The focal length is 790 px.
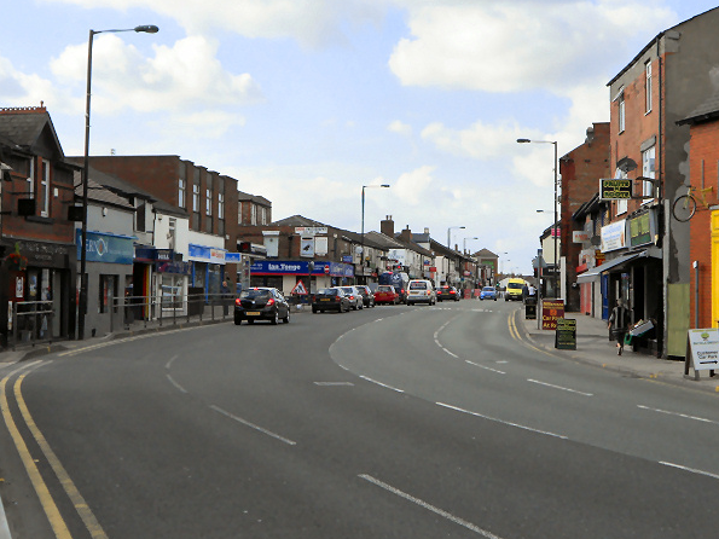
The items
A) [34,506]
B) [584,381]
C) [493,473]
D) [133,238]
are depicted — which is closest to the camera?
[34,506]

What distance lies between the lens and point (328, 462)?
8751 mm

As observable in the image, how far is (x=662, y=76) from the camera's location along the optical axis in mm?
23805

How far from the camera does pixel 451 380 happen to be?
17.0 m

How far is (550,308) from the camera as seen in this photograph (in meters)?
32.1

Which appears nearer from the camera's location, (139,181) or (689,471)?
(689,471)

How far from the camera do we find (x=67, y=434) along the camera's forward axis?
1023 cm

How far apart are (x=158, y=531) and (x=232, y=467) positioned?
225 centimetres

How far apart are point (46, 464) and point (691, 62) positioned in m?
22.0

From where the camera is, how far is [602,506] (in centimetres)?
705

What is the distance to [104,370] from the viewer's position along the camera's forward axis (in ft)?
58.6

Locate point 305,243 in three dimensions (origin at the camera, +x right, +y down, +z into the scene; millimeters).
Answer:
(-5368, -2562, 78060)

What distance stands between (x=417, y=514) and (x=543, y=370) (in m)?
13.4

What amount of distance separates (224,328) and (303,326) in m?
3.49

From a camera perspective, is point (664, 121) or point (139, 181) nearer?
point (664, 121)

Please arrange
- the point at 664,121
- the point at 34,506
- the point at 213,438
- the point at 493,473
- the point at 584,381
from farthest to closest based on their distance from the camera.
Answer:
the point at 664,121 > the point at 584,381 > the point at 213,438 > the point at 493,473 > the point at 34,506

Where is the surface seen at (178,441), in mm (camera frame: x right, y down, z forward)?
(-2261, 2148, 9846)

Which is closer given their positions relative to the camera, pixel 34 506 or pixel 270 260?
pixel 34 506

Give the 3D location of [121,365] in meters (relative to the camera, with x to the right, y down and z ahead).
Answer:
(-5.71, 2.31, 18.95)

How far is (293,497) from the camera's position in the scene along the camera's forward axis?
23.9 feet

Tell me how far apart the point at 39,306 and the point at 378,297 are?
44.4 metres

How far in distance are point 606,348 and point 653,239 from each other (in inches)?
168

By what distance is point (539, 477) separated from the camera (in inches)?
320
